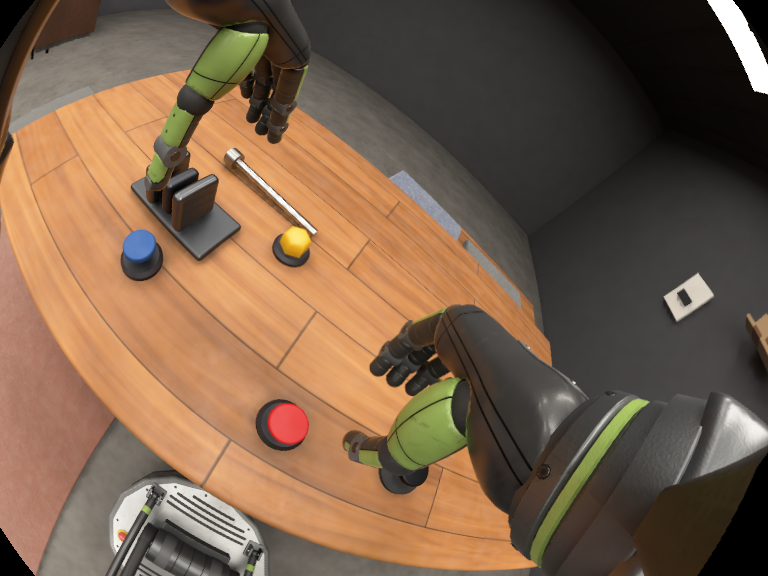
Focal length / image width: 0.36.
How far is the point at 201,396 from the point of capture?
0.29 m

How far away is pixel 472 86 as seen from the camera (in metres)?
3.71

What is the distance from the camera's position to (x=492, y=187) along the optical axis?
15.760 feet

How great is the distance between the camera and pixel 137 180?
341mm

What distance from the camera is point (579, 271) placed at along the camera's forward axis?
3.20 m

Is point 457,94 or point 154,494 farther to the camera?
point 457,94

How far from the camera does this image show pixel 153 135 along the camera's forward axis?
39.6 cm

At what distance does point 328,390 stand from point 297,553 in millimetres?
977

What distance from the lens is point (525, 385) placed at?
70 mm

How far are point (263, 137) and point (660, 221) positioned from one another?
4.24 meters

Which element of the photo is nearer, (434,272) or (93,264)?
(93,264)

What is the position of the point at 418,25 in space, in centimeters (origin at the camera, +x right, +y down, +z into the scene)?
(61.0, -464.5, 320.5)

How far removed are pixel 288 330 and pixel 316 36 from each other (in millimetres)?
6238

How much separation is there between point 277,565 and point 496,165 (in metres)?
5.76

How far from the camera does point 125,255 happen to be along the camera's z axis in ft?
0.85

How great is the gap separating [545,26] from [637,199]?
3269 millimetres

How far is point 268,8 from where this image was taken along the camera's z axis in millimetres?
68

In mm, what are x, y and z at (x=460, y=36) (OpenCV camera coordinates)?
(1319, -4337, 3147)

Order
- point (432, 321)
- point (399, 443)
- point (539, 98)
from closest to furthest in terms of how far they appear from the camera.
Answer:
point (399, 443) → point (432, 321) → point (539, 98)

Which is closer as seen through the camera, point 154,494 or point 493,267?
point 154,494

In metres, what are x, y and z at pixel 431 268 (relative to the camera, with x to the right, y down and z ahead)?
(0.133, -0.055, 0.756)

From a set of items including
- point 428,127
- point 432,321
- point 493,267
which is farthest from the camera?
point 428,127

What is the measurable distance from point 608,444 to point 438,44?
551.7cm
